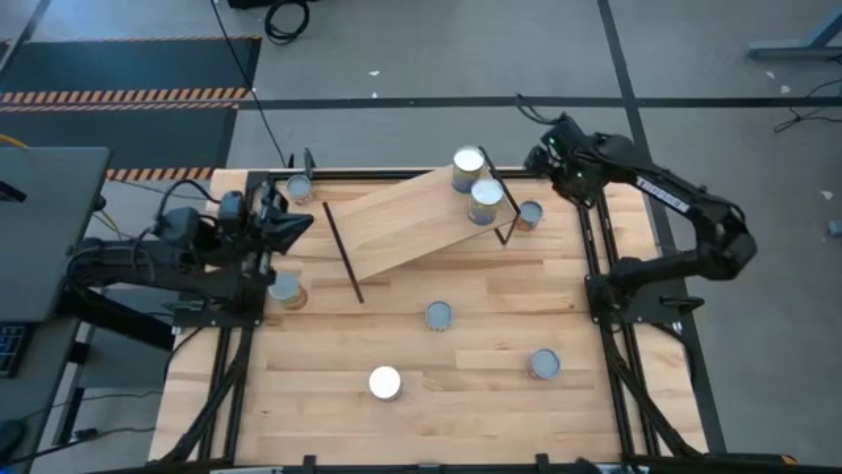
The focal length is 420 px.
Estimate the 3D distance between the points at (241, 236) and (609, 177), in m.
0.636
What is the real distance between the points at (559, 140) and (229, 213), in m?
0.599
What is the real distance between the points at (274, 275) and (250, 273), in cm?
5.1
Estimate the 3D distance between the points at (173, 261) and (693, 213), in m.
0.860
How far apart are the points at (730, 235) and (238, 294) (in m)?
0.947
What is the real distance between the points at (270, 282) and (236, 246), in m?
0.095
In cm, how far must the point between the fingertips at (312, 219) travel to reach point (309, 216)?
0.6
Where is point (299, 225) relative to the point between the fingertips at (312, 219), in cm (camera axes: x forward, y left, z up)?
-0.5, 2.0, -1.1
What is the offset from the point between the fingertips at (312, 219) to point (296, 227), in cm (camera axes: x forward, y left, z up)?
-0.5, 2.4, -1.3
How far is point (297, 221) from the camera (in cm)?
67.1
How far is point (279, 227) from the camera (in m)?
0.671
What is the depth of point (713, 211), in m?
0.650
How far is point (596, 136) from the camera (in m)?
0.786
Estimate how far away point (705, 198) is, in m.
0.666
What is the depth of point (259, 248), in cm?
67.3
